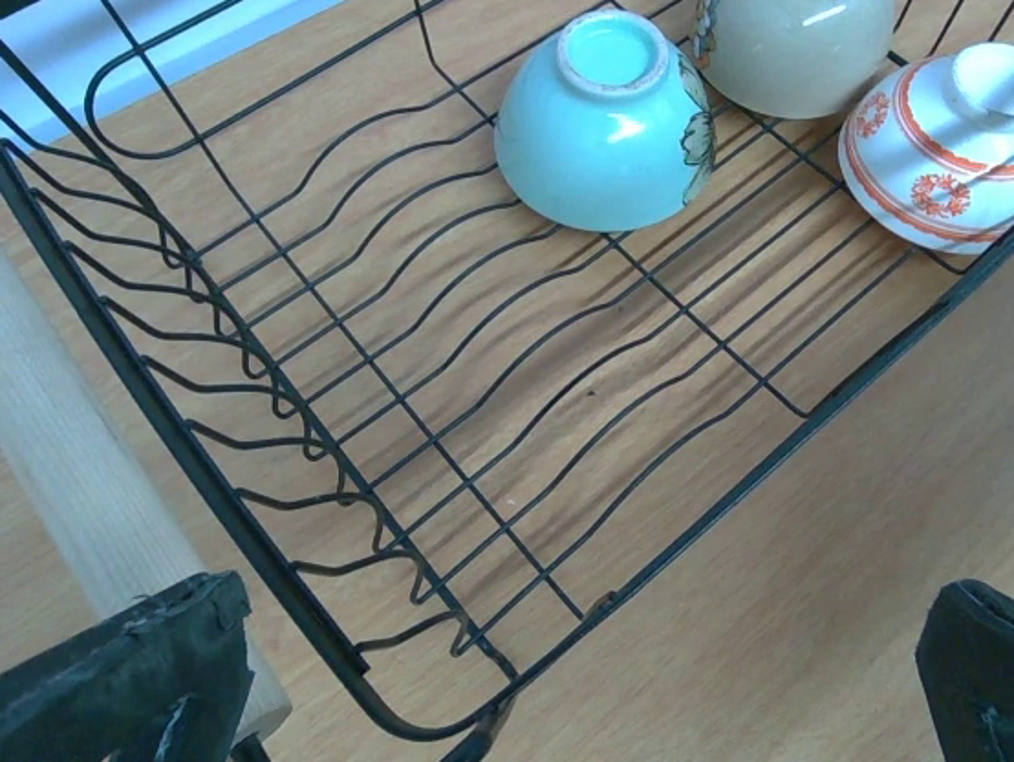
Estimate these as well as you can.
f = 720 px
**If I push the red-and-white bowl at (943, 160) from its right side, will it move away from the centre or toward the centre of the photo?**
Toward the centre

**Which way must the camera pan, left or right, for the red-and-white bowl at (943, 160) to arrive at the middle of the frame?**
Right

